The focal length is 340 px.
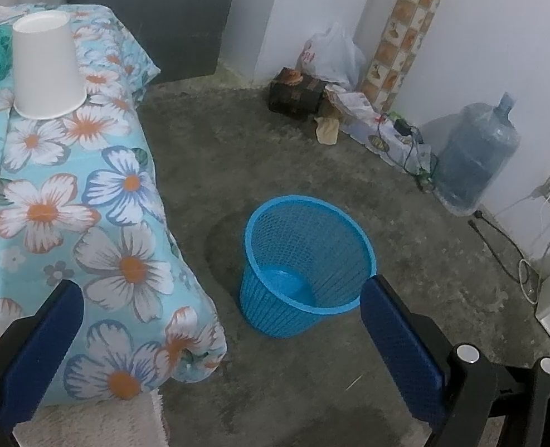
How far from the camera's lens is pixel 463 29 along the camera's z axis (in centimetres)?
110.8

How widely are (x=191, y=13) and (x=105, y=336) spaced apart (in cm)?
121.4

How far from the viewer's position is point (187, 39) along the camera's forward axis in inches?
44.38

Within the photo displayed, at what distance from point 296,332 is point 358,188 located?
61.6 cm

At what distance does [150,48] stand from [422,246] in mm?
1152

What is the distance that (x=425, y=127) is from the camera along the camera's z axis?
142.7 cm

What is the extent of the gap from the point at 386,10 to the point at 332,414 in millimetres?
1597

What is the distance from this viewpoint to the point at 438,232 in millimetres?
1130

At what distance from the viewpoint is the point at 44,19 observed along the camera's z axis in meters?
0.20

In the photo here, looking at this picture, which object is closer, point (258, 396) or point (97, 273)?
point (97, 273)

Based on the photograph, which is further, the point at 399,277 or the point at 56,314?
the point at 399,277

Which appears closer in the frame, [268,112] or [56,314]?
[56,314]

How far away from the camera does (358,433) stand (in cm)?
62.9

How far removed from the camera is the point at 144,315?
0.598 ft

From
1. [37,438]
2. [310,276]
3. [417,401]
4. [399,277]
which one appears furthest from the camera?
[399,277]

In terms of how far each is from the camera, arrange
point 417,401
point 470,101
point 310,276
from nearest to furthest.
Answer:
point 417,401, point 310,276, point 470,101

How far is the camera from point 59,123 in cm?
24.6

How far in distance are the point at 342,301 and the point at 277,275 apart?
7.71 inches

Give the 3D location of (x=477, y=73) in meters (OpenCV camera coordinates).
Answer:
(0.867, -0.576, 1.145)

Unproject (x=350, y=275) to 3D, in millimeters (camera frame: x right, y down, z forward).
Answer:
(155, 105, 686)

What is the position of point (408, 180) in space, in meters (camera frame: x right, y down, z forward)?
(0.528, -0.157, 1.276)

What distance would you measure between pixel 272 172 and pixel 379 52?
0.75 m

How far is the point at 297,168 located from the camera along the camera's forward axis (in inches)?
43.97
